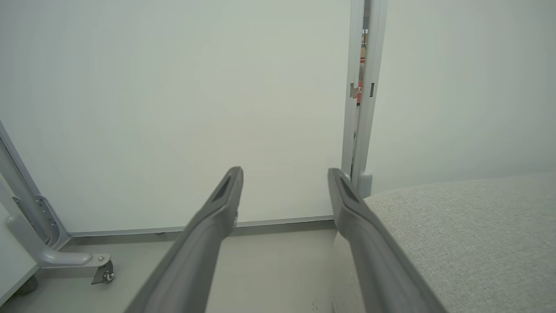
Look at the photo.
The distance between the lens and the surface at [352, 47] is 0.528m.
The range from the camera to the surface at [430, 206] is 0.327m.
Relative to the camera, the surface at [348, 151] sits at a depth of 0.638m.
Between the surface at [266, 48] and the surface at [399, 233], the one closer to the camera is the surface at [399, 233].
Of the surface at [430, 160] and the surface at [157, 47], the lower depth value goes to the surface at [157, 47].
